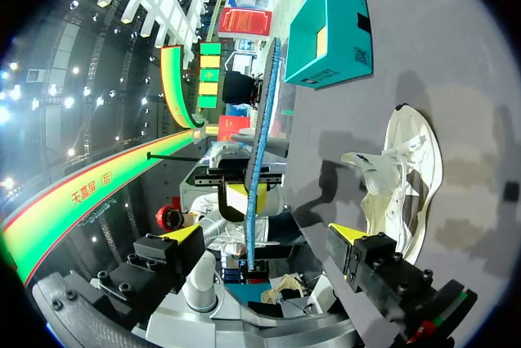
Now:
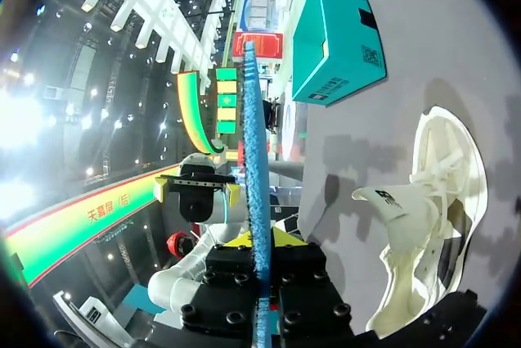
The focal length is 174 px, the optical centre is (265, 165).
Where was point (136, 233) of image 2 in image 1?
[118, 212]
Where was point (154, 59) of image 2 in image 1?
[138, 33]
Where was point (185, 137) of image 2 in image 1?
[166, 111]
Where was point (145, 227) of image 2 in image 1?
[126, 205]
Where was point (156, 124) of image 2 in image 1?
[137, 100]
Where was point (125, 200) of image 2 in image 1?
[107, 178]
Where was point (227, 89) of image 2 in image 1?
[210, 64]
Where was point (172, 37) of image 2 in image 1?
[159, 11]
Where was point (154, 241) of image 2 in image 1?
[135, 219]
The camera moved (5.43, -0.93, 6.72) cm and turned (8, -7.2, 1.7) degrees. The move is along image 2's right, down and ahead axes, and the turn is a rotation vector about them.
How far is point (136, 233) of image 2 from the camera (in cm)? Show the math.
Match in image 1: (118, 212)
Lens distortion: too large to triangulate
Estimated depth ≈ 474.6 cm
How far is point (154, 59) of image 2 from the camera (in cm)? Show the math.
Match in image 1: (138, 33)
Lens distortion: too large to triangulate
Estimated depth ≈ 469.8 cm
